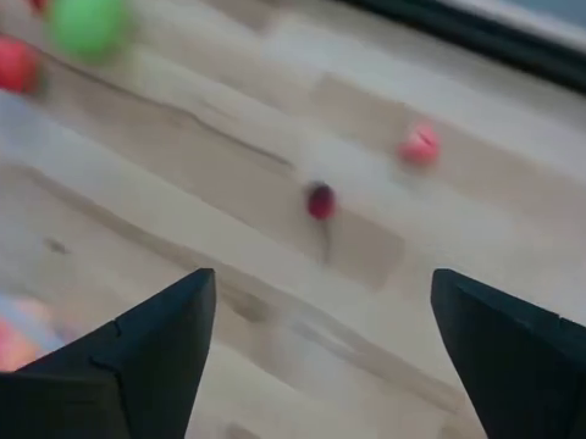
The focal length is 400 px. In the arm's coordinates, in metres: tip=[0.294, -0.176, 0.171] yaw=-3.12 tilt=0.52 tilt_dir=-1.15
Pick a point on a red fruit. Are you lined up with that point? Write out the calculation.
Red fruit: at (4, 60)
Where the gripper would land: (367, 273)
Offset right in the image ≈ -0.279 m
Offset up in the image ≈ 0.167 m
Image right, in the arm's axes = (cos(yaw), sin(yaw)) = (cos(-3.12), sin(-3.12)) = (-1.000, -0.022)
Image up, in the arm's axes = (-sin(yaw), cos(yaw)) = (0.022, -1.000)
Move = offset right × image right + offset up × image up = -0.279 × (-1.000, -0.022) + 0.167 × (0.022, -1.000) = (0.283, -0.161) m
Goal = tip + move = (0.294, -0.176) + (0.283, -0.161) = (0.577, -0.337) m
Distance to move = √(0.283² + (-0.161)²) = 0.326 m
Lined up (within 0.02 m)? 0.326 ≥ 0.02, so no
